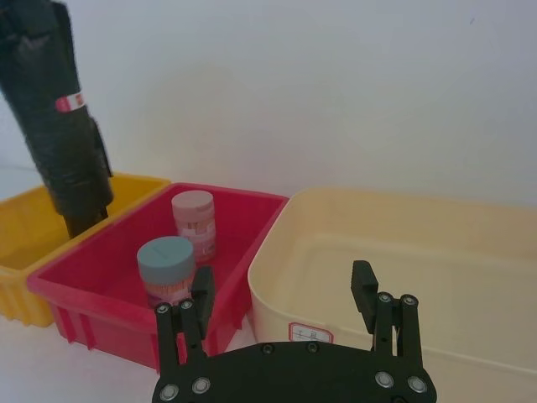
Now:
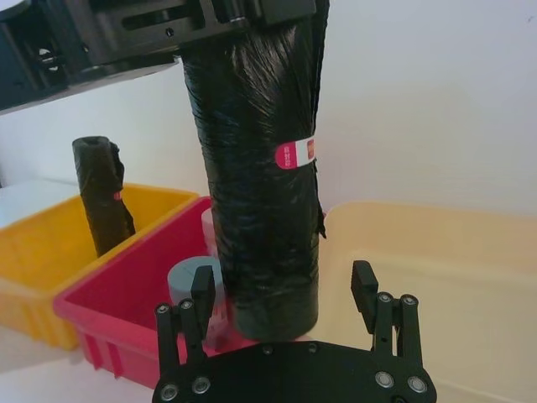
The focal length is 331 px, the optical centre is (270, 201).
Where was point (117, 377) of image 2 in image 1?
[90, 349]
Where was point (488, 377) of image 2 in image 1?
[425, 340]
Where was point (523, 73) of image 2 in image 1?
[466, 71]
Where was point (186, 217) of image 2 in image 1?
[157, 201]
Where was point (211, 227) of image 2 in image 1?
[181, 211]
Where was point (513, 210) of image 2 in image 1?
[458, 196]
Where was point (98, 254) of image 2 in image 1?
[71, 236]
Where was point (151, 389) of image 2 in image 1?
[123, 358]
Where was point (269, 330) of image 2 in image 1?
moved
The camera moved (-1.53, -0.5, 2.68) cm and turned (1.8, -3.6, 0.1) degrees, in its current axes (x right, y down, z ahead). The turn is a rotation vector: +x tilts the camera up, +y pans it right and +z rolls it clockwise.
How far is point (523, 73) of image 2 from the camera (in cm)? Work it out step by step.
Same point in image 1: (466, 71)
Lens distortion: small
With the camera's turn undone = (466, 71) rotated by (-1.8, 3.6, -0.1) degrees = (492, 78)
Shift in x = 492 - 523 = -31 px
Pixels from centre = 492 - 270 = 222 px
Depth = (focal length × move right - pixels from centre × move ahead) / shift = (331 × (-1.53) - 222 × 2.68) / (-31) = (-506.43 - 594.96) / (-31) = -1101.39 / (-31) = 35.5 cm
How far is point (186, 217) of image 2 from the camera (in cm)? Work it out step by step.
Same point in image 1: (157, 201)
Lens distortion: small
With the camera's turn undone = (157, 201) rotated by (-1.8, 3.6, -0.1) degrees = (180, 211)
Shift in x = 180 - 186 = -6 px, too small to triangulate
Depth ≈ 42.0 cm
